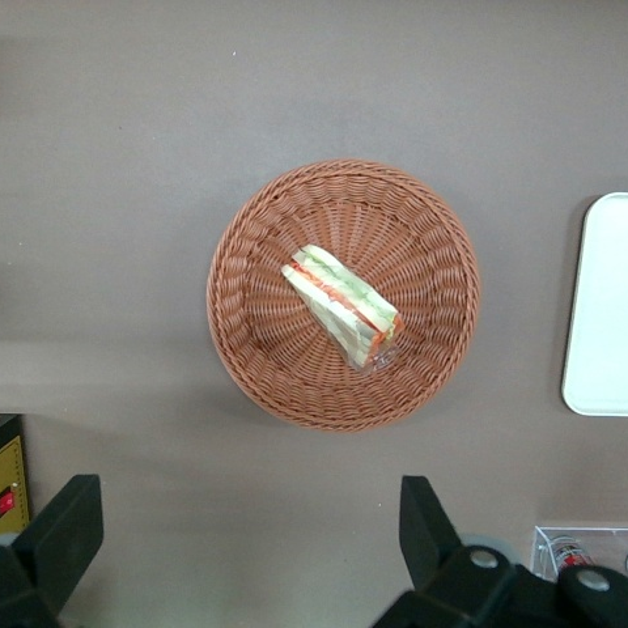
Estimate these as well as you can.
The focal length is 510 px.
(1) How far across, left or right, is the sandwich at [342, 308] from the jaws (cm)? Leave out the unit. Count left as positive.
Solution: -6.2
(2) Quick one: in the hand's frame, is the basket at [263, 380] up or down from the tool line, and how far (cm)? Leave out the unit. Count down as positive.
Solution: 8.2
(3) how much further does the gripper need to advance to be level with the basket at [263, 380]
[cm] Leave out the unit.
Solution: 40.1
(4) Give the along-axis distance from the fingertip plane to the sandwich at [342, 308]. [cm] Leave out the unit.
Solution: 33.7
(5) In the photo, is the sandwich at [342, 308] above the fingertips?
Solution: Yes
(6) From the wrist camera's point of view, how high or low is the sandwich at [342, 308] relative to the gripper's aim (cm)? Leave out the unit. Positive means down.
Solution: -0.9
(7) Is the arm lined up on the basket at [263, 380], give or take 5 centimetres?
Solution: No
